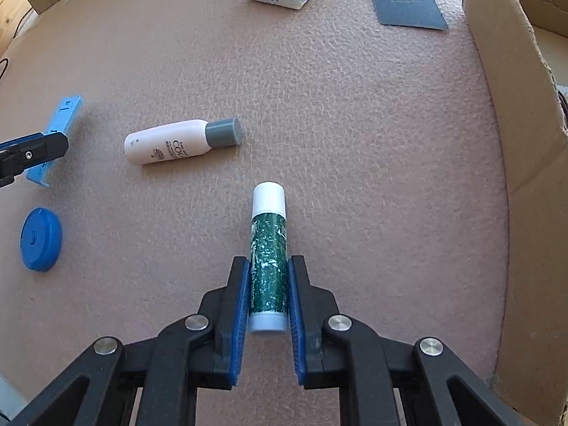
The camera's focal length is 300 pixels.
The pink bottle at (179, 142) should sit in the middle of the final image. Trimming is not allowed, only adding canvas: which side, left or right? left
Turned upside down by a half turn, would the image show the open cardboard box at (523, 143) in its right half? no
